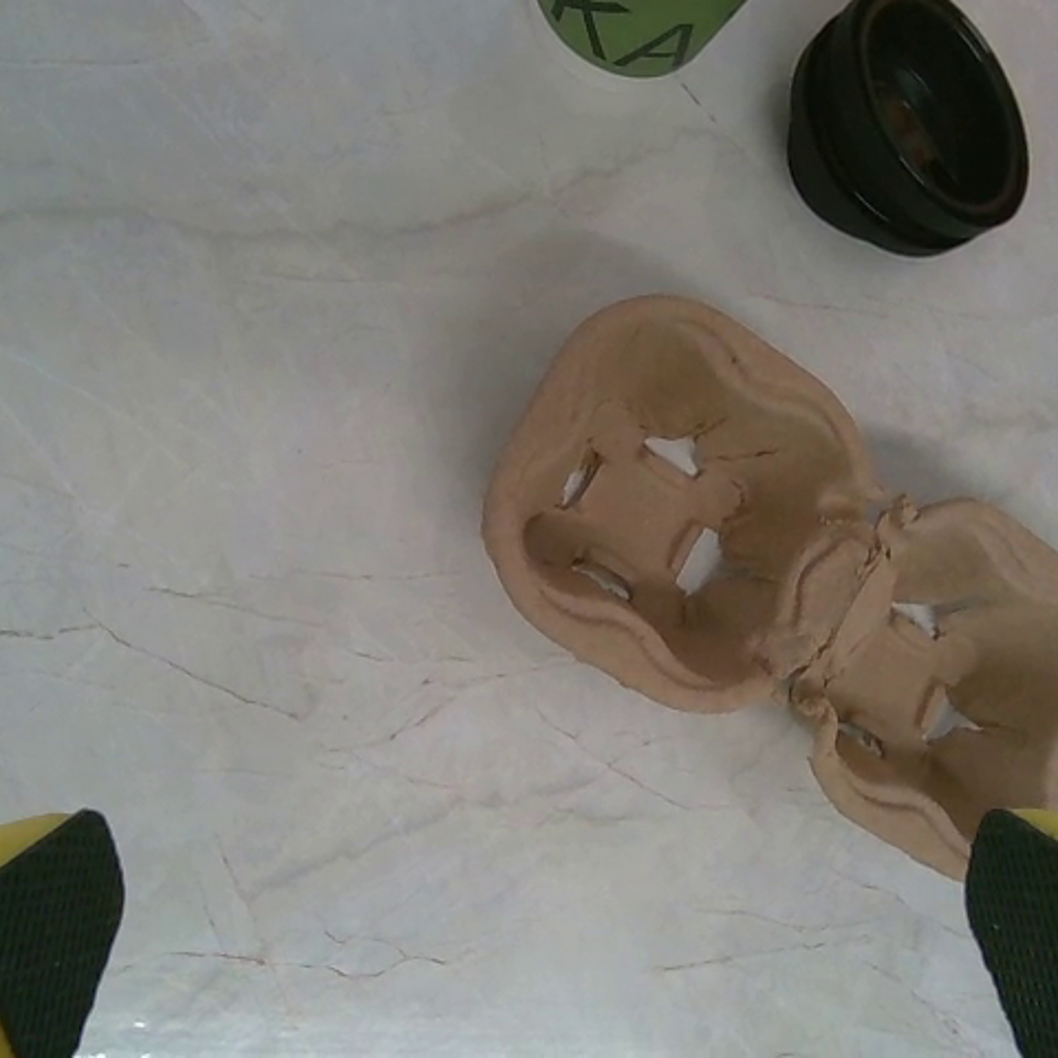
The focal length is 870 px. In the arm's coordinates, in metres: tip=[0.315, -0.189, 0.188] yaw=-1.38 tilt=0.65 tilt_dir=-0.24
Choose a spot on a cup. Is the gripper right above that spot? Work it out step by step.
Cup: at (631, 38)
Where the gripper would land: (361, 726)
Error right in the picture ≈ 0.072 m
Error up in the picture ≈ 0.205 m
Picture right, in the arm's axes = (cos(yaw), sin(yaw)) = (cos(-1.38), sin(-1.38)) = (0.190, -0.982)
Picture up, in the arm's axes = (-sin(yaw), cos(yaw)) = (0.982, 0.190)
Move = error right × picture right + error up × picture up = 0.072 × (0.190, -0.982) + 0.205 × (0.982, 0.190) = (0.215, -0.032) m
Goal = tip + move = (0.315, -0.189) + (0.215, -0.032) = (0.530, -0.221) m
Distance to move = √(0.215² + (-0.032)²) = 0.217 m
Lined up (within 0.02 m)? 0.217 ≥ 0.02, so no
